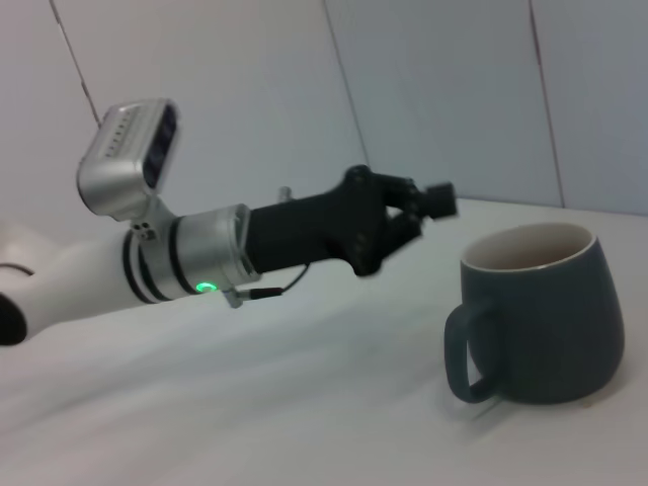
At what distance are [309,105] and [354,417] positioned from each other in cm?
62.9

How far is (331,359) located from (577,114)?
0.353m

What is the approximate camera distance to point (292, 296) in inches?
26.01

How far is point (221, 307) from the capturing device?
2.261 ft

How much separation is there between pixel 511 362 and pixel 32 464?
1.199ft

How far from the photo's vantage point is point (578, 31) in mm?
579

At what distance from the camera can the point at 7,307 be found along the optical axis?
18.17 inches

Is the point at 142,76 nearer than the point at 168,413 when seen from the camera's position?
No

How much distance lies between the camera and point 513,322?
34.9 centimetres

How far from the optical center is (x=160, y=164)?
1.375 feet

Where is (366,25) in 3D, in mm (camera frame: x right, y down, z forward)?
(48, -302, 851)

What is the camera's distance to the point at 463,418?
0.378 meters

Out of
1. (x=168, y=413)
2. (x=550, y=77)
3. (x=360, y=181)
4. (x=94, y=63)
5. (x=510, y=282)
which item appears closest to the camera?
(x=510, y=282)

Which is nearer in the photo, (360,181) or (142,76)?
(360,181)

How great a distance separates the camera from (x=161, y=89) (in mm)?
845

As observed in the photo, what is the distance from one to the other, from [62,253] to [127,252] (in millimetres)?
63

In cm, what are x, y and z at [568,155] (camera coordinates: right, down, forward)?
(24.9, -9.3, 64.7)

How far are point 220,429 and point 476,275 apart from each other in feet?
0.721

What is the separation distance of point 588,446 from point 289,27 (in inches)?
29.43

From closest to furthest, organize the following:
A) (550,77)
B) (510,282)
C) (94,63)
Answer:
(510,282)
(550,77)
(94,63)

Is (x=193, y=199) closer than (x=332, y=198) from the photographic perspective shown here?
No

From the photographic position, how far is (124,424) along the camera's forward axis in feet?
1.612

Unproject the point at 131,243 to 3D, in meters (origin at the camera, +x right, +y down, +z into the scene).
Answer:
(-0.147, -0.001, 0.452)
